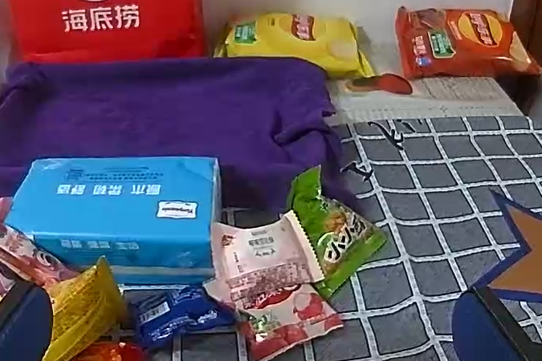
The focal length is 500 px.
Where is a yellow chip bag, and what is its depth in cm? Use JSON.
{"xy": [319, 38], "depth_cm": 59.4}
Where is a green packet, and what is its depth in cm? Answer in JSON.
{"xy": [342, 238], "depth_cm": 34.4}
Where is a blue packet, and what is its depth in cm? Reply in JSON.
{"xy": [163, 314], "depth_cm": 30.7}
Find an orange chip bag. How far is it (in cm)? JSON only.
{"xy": [458, 42], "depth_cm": 59.4}
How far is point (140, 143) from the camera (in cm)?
48.6
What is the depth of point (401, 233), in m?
0.380
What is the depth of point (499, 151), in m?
0.465
